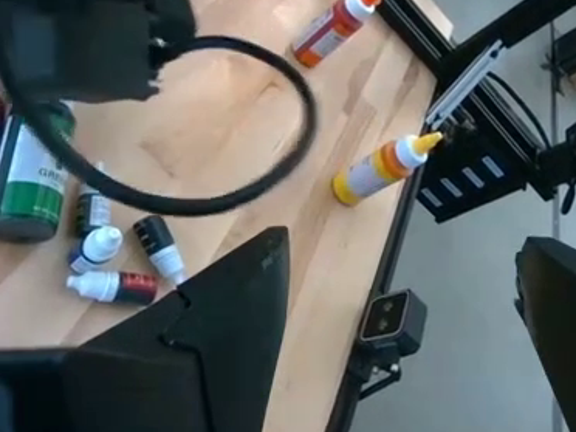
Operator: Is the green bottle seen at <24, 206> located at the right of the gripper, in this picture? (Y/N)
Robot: N
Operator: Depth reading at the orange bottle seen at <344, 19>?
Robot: 47.8 cm
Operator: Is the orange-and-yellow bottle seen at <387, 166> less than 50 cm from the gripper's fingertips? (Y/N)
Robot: Y
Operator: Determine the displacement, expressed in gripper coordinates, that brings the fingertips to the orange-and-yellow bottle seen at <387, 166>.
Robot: right 1.0 cm, down 9.5 cm, forward 31.8 cm
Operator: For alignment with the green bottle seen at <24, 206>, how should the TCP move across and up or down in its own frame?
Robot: left 18.7 cm, down 5.2 cm
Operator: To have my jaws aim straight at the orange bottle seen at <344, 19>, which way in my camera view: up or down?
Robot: up
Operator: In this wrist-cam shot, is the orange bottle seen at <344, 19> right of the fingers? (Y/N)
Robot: N
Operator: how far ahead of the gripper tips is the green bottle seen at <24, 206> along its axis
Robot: 13.8 cm
